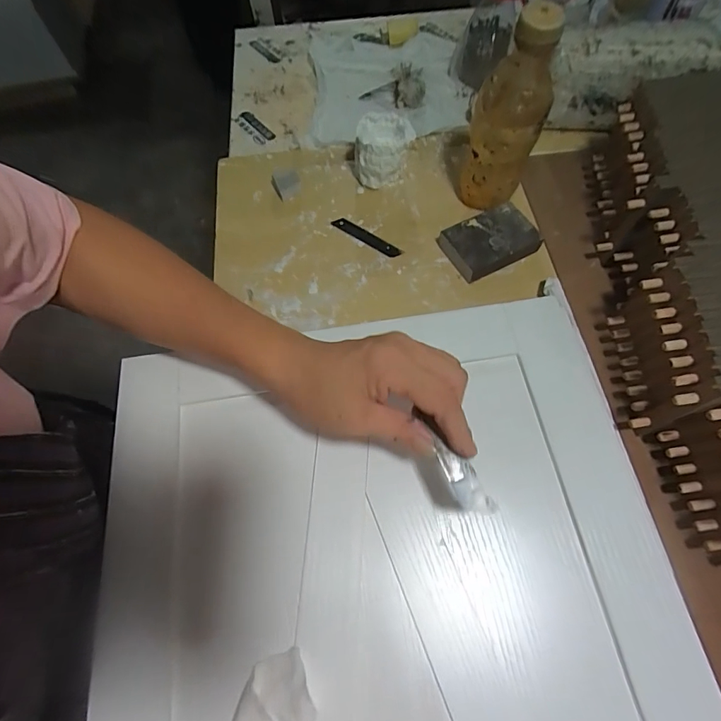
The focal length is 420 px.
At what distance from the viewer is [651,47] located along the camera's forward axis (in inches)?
19.91

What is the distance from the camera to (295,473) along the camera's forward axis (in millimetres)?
330

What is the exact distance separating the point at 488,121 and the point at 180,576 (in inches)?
19.58

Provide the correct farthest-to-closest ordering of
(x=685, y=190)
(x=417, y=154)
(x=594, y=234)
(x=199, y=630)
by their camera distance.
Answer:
(x=417, y=154), (x=594, y=234), (x=685, y=190), (x=199, y=630)

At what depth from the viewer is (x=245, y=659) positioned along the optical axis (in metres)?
0.287

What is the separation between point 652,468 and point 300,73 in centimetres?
75.1

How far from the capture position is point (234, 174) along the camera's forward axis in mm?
599

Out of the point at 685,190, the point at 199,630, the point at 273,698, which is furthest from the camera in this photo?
the point at 685,190

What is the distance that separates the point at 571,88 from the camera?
1.821ft

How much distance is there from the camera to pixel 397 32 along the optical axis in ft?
2.359

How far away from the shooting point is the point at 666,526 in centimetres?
38.1

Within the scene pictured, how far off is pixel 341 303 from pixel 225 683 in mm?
348

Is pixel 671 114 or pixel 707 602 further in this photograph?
pixel 671 114

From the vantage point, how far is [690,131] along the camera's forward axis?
1.399 ft

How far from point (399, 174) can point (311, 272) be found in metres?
0.185

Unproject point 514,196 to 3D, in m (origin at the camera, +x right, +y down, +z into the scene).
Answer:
(0.189, -0.201, 0.519)

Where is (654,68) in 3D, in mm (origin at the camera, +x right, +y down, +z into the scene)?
(359, -357, 518)

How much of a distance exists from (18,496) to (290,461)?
0.172 meters

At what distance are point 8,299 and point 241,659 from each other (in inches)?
11.52

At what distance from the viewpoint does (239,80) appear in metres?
0.732

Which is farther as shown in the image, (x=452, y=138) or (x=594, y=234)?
(x=452, y=138)

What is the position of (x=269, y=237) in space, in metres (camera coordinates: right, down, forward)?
(-0.121, -0.164, 0.563)

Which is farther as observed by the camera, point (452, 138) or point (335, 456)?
point (452, 138)
